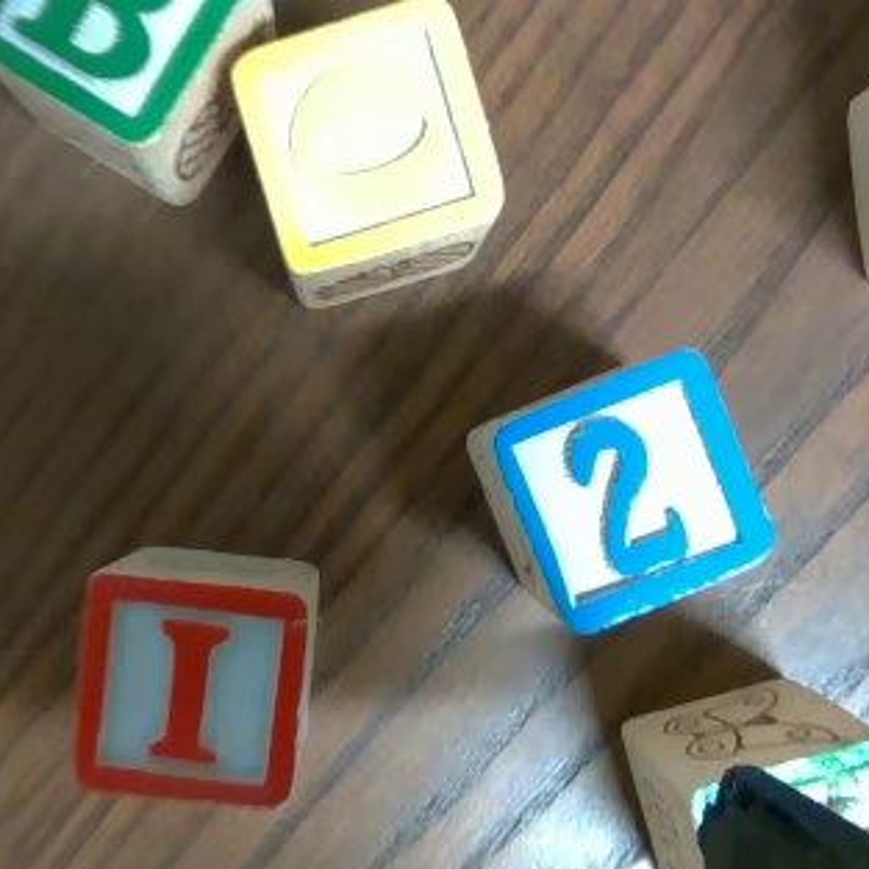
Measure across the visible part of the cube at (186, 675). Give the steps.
Actual size ≈ 3.0 cm
Opposite edges: (80, 665), (307, 687)
Size in the image = √((307 - 80)² + (687 - 665)²) = 228 px
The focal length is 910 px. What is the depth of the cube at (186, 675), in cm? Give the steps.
Depth = focal length · actual size / size in the image = 910 · 3.0 / 228 = 12.0 cm
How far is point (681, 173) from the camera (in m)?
0.144
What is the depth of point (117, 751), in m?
0.120
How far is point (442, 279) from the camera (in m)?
0.146
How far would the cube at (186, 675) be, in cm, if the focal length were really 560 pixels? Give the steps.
Depth = focal length · actual size / size in the image = 560 · 3.0 / 228 = 7.4 cm
